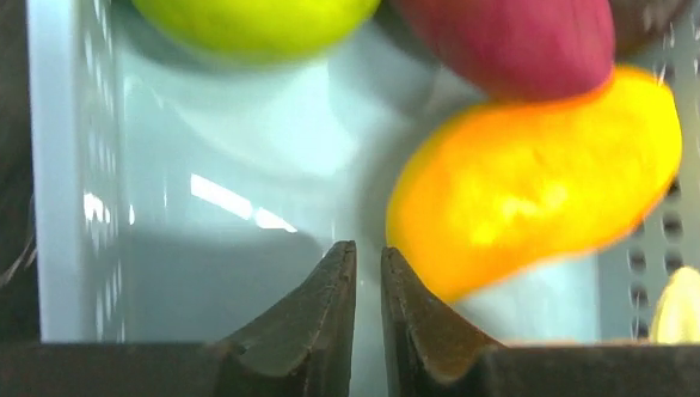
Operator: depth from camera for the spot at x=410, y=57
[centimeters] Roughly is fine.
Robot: 19cm
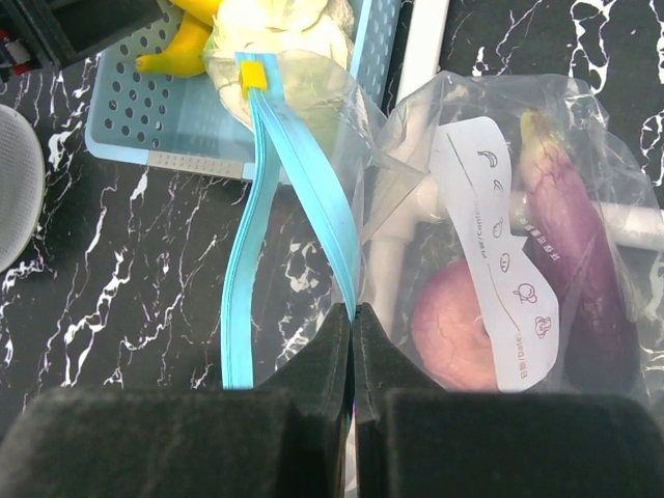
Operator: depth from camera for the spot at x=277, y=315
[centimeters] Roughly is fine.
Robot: 37cm
